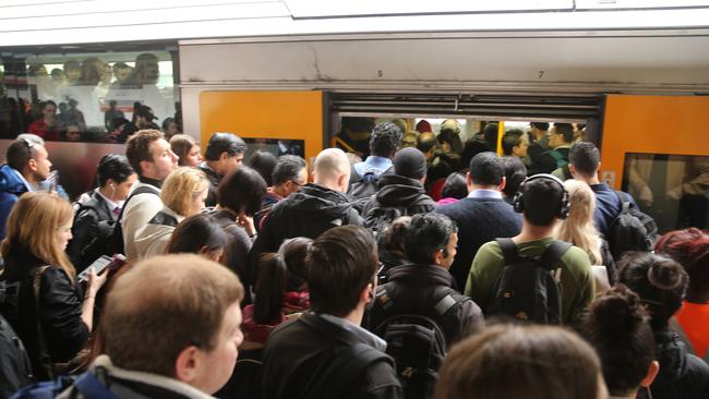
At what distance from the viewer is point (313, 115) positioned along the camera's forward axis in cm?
452

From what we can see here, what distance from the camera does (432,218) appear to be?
1959 millimetres

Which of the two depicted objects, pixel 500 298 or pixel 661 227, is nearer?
pixel 500 298

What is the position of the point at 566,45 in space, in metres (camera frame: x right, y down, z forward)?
(1.52, -1.10, 3.77)

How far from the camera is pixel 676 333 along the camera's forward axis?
71.1 inches

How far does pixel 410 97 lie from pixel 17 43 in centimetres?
463

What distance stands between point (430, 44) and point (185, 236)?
9.07ft

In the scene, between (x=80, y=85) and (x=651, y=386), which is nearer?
(x=651, y=386)

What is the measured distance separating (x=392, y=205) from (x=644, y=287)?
1.42 meters

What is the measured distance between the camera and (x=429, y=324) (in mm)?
1751

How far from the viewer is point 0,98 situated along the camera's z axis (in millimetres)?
6234

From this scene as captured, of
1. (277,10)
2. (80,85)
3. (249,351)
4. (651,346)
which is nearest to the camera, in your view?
(651,346)

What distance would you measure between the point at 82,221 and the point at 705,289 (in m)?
3.16

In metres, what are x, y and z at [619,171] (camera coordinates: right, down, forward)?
(1.88, -0.20, 3.75)

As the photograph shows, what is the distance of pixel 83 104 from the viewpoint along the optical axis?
5691 millimetres

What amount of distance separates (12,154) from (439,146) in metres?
3.50

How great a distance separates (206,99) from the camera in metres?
4.94

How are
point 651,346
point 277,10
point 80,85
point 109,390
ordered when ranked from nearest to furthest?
point 109,390 < point 651,346 < point 277,10 < point 80,85

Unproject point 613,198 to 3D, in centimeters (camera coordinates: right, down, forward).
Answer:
(143, 0, 291)

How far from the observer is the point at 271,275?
5.96 feet

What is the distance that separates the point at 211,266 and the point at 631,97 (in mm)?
3521

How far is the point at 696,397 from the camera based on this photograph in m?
1.63
